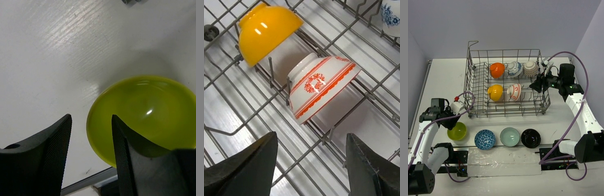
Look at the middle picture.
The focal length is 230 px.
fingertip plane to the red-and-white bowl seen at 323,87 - 11 cm.
